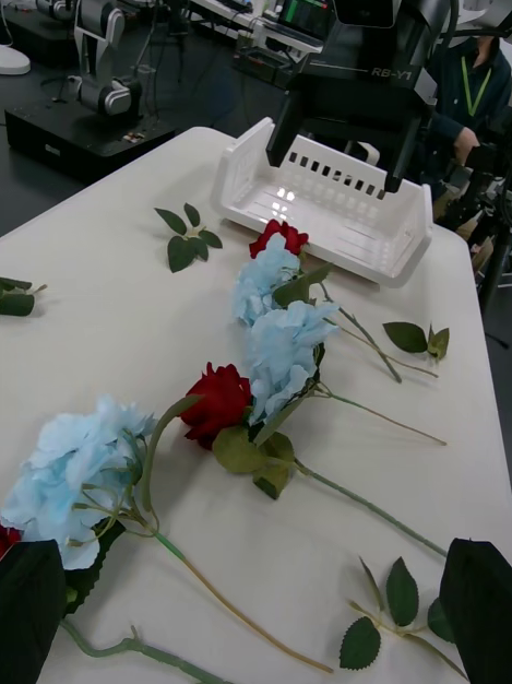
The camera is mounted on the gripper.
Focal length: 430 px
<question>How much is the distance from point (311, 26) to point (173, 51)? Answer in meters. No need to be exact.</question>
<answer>2.11 m</answer>
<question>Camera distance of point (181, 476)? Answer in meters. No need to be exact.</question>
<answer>0.41 m</answer>
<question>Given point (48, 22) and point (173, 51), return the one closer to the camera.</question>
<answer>point (48, 22)</answer>
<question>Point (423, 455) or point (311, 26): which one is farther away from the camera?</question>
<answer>point (311, 26)</answer>
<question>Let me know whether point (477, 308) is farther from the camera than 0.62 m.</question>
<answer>yes</answer>
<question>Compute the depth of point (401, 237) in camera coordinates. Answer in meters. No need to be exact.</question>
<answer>0.86 m</answer>
